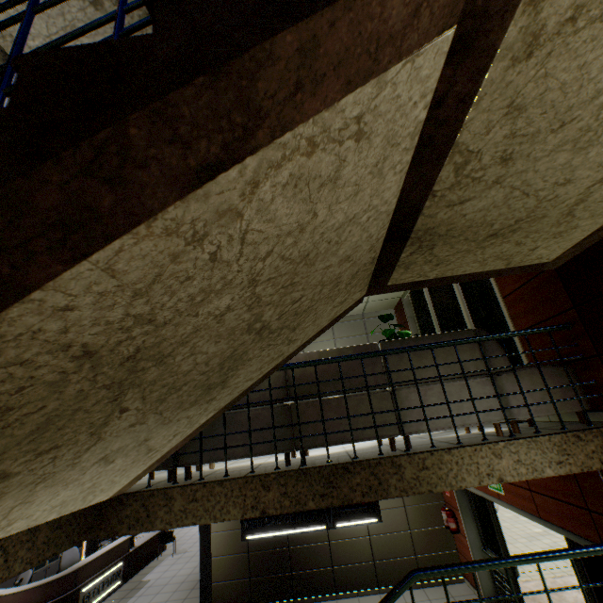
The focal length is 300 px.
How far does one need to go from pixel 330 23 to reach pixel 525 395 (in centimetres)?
359

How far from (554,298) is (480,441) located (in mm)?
1816

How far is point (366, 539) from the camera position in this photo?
7.39 meters

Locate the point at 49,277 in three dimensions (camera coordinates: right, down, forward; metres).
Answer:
(-0.60, -0.06, 0.72)

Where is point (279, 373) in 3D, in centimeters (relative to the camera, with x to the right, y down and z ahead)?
(-24, 79, 332)

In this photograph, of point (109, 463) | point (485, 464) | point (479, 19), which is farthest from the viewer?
point (485, 464)

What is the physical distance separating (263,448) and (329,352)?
46.7 inches

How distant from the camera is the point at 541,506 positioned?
403 cm

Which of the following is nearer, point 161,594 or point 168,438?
point 168,438

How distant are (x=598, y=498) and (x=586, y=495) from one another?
16cm

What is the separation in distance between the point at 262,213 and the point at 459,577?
9752 millimetres

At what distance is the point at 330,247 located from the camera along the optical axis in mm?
1643

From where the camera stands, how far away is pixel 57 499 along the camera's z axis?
5.99 ft

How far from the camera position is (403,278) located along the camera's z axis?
297cm

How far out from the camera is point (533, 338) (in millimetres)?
3721

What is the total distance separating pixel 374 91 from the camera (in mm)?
963

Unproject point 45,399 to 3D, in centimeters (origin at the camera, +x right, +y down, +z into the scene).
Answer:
(-89, 34, 105)

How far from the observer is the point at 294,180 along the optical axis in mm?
1033

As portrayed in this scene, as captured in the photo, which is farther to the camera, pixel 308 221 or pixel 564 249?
pixel 564 249

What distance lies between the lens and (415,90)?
3.60ft

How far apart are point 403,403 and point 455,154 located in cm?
239

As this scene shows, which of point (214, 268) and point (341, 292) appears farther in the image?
point (341, 292)

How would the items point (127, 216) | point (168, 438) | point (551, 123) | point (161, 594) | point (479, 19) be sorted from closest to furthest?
point (127, 216) < point (479, 19) < point (551, 123) < point (168, 438) < point (161, 594)
